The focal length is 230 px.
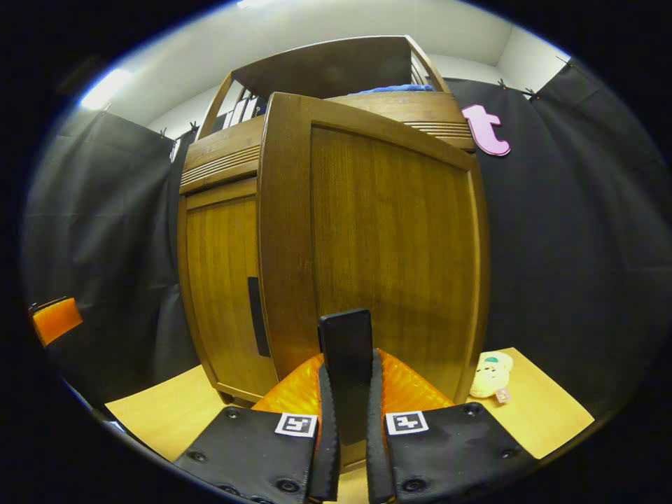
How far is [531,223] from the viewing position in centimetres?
55.4

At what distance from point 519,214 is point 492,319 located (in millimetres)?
424

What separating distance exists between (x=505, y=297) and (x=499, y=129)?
0.709m

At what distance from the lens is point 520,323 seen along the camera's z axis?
0.591 meters

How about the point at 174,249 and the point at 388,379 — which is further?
the point at 174,249

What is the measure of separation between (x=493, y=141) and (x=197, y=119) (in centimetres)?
125.3

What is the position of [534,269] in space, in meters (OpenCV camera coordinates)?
(0.704, 0.067, 0.565)

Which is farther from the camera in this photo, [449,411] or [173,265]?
[173,265]

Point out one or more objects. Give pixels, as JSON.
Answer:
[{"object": "small plush toy", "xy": [491, 374]}]

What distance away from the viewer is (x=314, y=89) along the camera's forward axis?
1.806 feet

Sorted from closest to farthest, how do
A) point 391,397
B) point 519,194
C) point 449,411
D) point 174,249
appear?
point 449,411
point 391,397
point 519,194
point 174,249

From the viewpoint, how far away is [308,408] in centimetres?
7.7

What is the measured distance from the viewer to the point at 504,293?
59.3 centimetres

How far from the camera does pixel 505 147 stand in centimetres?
55.0

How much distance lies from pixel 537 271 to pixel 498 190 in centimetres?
36.5

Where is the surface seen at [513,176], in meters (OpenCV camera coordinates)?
(0.606, -0.303, 0.554)

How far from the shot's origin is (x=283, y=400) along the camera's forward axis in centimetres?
8.4

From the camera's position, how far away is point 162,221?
72.5 cm
